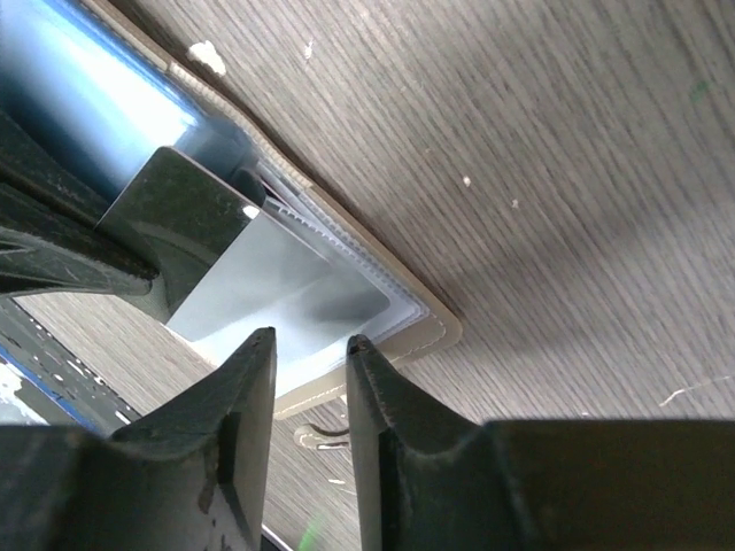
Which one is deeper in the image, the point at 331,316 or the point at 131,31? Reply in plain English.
Between the point at 131,31 and the point at 331,316, the one lying at greater depth is the point at 331,316.

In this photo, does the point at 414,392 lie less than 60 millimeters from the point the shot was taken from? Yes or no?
no

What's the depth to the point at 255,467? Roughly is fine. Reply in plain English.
The point at 255,467 lies at roughly 113 millimeters from the camera.

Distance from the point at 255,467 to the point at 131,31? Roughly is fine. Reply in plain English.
Taking depth into account, the point at 131,31 and the point at 255,467 are 106 millimeters apart.

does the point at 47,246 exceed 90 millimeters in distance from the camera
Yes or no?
yes

